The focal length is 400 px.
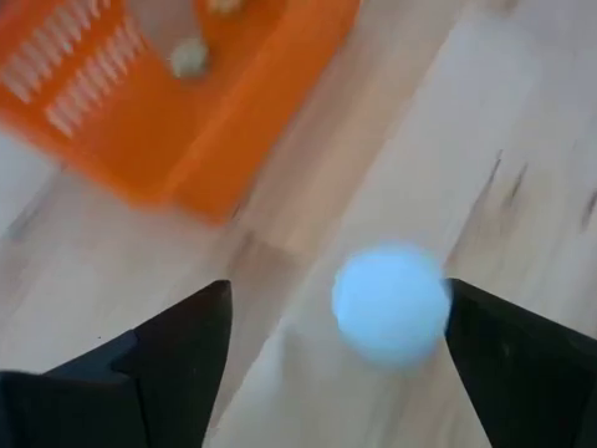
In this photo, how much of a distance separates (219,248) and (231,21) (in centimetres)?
12.2

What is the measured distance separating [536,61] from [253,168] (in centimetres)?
13.5

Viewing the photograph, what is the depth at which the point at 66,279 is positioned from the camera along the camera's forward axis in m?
0.169

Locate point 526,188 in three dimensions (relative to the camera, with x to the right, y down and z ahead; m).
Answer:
(0.090, -0.014, 0.157)

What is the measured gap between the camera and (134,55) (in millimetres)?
200

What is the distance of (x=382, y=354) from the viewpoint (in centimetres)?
8.4

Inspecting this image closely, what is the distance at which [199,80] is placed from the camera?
197mm

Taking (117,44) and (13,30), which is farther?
(117,44)

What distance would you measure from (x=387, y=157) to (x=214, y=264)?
0.276 ft

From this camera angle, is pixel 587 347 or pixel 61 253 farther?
pixel 61 253

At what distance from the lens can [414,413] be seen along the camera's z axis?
133mm

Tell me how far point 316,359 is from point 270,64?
10.2 cm

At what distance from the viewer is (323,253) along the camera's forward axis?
0.517 feet

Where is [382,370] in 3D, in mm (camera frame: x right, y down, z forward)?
(29, 51, 139)

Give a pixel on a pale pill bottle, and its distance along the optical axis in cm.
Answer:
(391, 305), 8.6 cm

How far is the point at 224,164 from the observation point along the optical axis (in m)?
0.135

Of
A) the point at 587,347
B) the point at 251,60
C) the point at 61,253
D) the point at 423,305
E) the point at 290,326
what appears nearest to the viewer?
the point at 587,347

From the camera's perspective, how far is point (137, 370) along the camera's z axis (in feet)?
0.201
